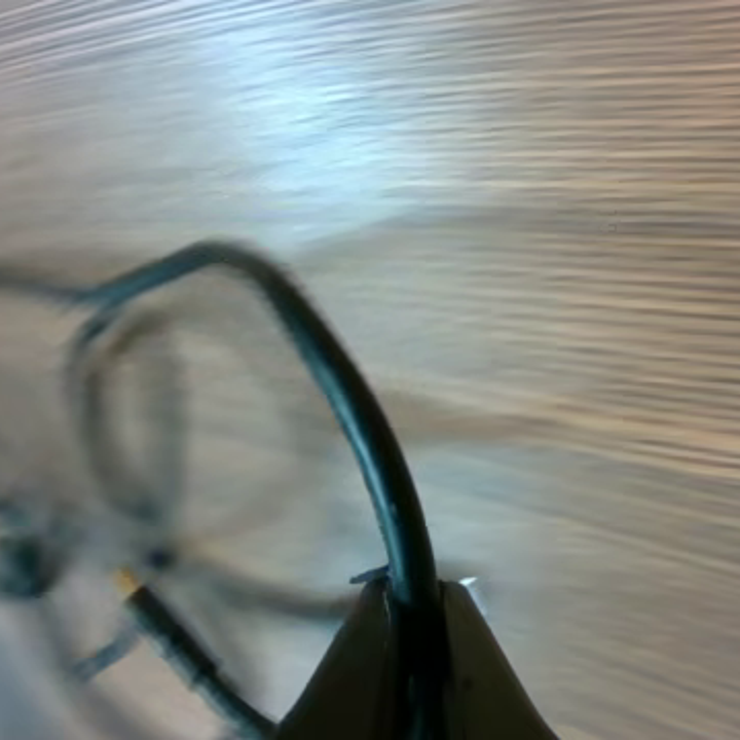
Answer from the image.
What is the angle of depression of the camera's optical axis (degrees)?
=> 54 degrees
